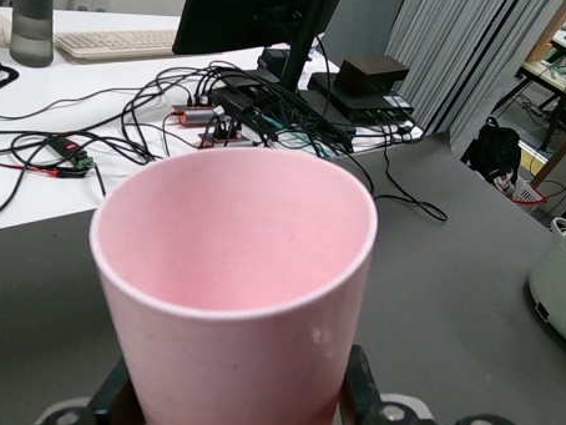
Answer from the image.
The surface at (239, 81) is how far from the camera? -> 1.093 m
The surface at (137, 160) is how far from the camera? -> 0.838 m
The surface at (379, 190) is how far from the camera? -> 1.029 m
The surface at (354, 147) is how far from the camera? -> 1.140 m
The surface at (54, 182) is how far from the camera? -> 0.733 m
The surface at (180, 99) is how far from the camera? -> 1.042 m
